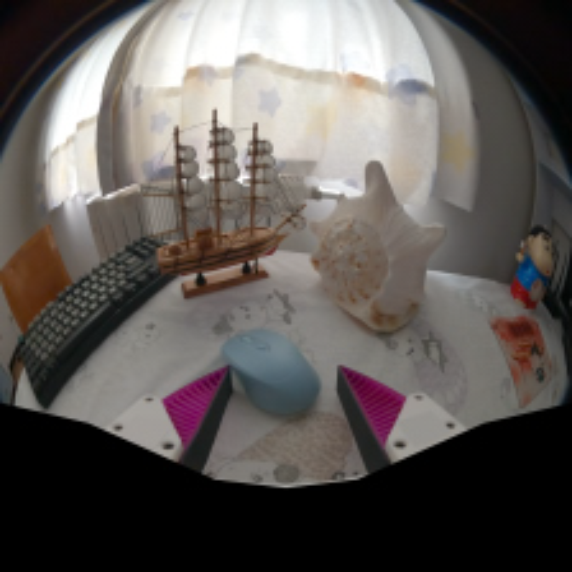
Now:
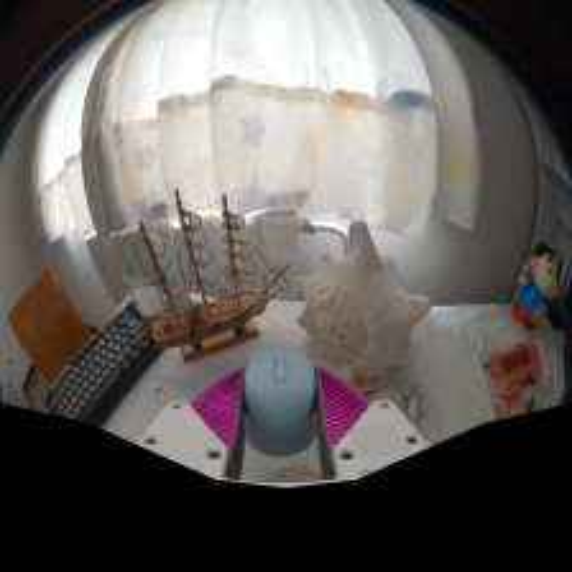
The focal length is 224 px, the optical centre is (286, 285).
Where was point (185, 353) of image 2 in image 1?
[186, 290]
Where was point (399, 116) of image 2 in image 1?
[405, 99]
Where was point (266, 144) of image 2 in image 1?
[282, 114]
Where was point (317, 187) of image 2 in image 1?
[327, 155]
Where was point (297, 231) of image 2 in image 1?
[305, 195]
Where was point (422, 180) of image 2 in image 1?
[425, 154]
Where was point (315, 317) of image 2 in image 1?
[331, 250]
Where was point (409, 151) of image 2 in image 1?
[414, 129]
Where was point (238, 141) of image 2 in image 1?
[257, 108]
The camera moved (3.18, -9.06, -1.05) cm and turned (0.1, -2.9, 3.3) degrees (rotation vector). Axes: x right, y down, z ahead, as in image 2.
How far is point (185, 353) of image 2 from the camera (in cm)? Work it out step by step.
In image 1: (186, 290)
Lens distortion: too large to triangulate
Depth by eye ≈ 30.8 cm
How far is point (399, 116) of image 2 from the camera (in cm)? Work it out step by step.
In image 1: (405, 99)
Lens distortion: too large to triangulate
Depth by eye ≈ 28.3 cm
